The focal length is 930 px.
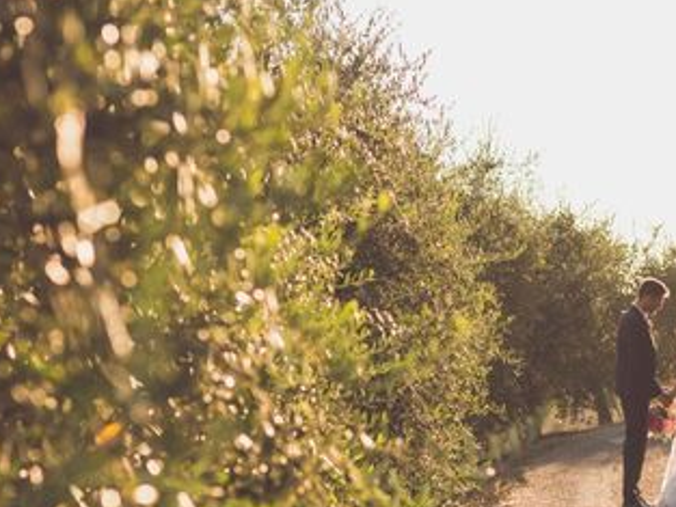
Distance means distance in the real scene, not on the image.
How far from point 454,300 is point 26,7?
10052 mm

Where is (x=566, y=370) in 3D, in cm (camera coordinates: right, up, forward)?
(632, -323, 2499)

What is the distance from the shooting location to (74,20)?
2200 mm

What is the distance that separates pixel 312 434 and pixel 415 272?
8074 mm

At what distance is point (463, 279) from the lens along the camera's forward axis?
12.7 metres

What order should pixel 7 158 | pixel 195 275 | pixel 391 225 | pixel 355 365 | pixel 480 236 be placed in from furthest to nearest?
pixel 480 236 > pixel 391 225 > pixel 355 365 > pixel 195 275 > pixel 7 158

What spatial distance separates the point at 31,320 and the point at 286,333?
92cm

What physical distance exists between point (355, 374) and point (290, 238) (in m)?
1.50

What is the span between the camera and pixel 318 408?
3966 millimetres

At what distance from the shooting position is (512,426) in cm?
2217

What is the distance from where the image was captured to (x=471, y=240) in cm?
2057

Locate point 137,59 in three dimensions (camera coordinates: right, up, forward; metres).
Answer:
(-0.49, 0.49, 2.45)

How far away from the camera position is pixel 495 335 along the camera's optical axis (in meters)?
18.0

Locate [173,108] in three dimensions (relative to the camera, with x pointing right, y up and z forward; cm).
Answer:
(-42, 38, 257)

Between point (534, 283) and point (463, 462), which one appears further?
point (534, 283)

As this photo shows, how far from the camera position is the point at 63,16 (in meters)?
2.32

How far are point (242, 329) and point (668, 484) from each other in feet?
30.6

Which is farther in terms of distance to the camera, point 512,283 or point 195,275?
point 512,283

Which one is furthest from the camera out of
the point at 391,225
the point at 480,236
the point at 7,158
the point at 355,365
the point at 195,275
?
the point at 480,236

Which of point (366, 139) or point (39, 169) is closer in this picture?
point (39, 169)

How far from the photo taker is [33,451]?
2.40 meters

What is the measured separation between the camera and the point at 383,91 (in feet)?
45.2

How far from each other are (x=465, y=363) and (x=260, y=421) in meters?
8.66
